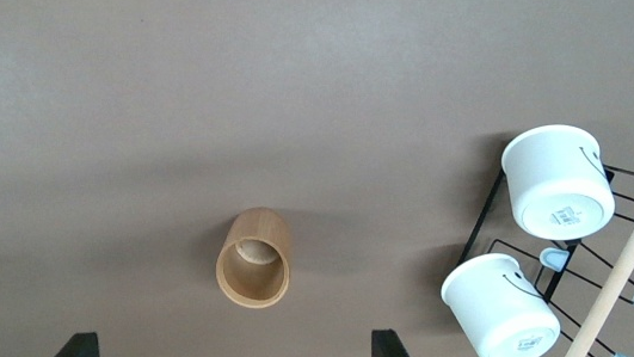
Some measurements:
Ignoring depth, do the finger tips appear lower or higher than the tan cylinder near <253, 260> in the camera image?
lower
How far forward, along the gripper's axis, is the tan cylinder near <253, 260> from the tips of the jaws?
432 mm
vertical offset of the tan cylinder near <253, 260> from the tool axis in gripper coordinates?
down 113 mm
